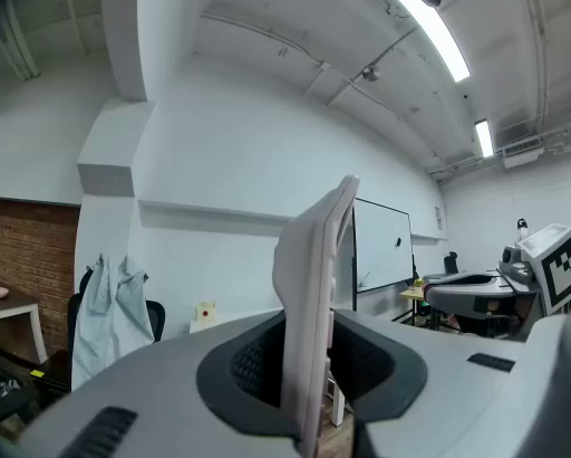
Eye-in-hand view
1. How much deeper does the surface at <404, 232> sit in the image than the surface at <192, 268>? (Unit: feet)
2.3 ft.
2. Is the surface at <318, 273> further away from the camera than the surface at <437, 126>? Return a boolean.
False
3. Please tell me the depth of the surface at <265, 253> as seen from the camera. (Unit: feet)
4.6 ft.
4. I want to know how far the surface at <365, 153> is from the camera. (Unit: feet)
6.6 ft.
